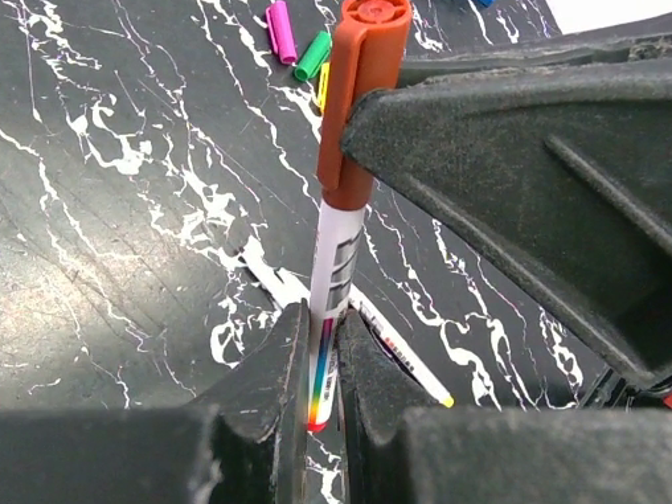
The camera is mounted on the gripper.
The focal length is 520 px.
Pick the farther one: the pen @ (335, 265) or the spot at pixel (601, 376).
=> My answer is the spot at pixel (601, 376).
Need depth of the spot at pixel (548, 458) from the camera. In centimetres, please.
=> Around 3.2 centimetres.
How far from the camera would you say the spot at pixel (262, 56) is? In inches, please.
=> Around 13.4 inches.
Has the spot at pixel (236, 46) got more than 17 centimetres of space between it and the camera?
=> Yes.
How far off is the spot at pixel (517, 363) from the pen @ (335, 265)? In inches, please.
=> Approximately 13.0 inches.
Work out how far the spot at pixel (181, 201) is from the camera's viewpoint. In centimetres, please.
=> The depth is 28.4 centimetres.
